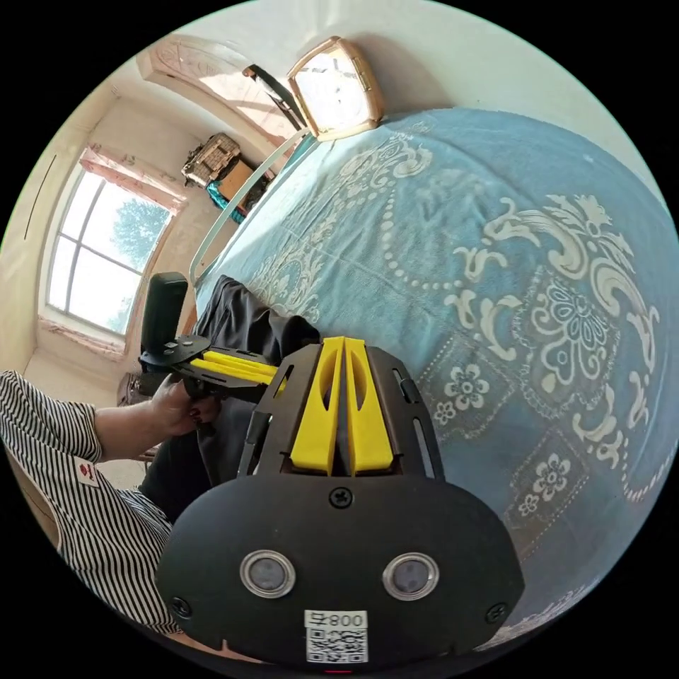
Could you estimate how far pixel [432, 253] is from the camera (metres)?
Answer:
Maybe 0.209 m.
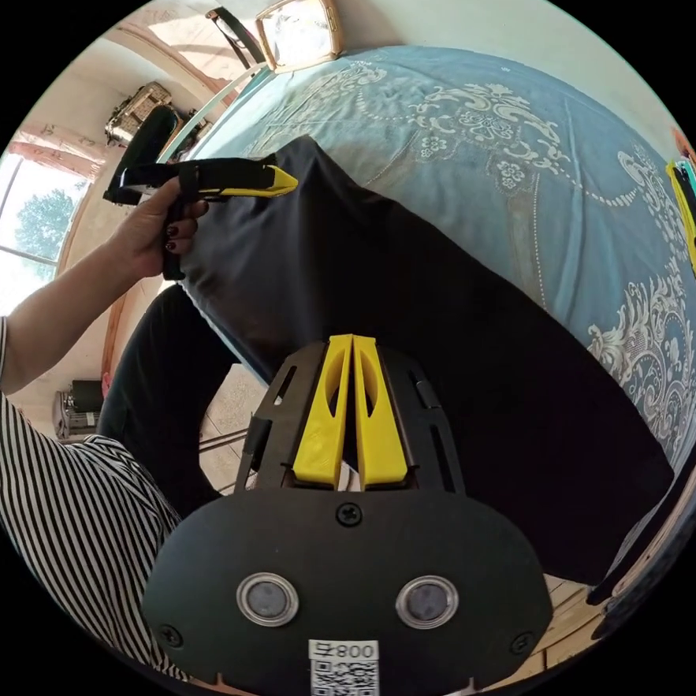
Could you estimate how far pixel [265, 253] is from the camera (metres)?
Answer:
Maybe 0.295 m.
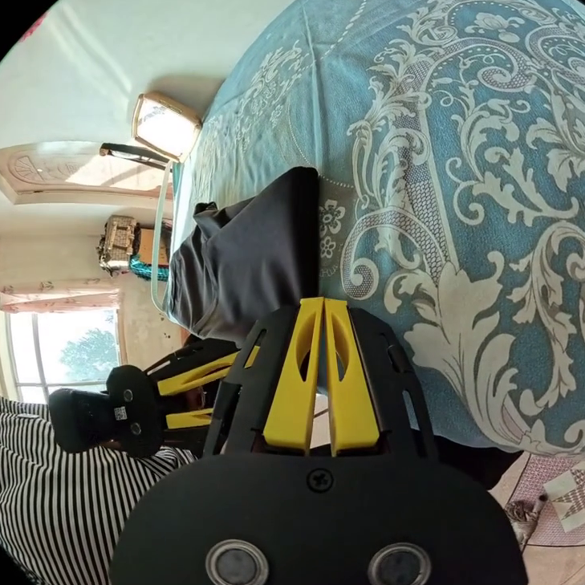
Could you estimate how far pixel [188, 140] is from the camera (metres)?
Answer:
Maybe 1.013 m.
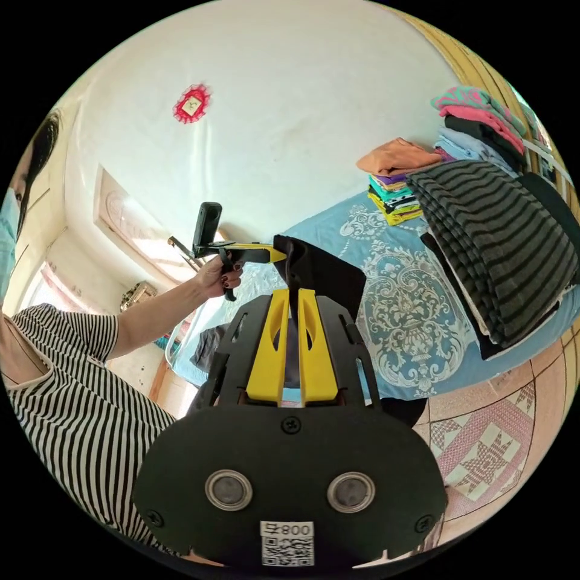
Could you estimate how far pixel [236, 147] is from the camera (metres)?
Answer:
Maybe 0.698 m.
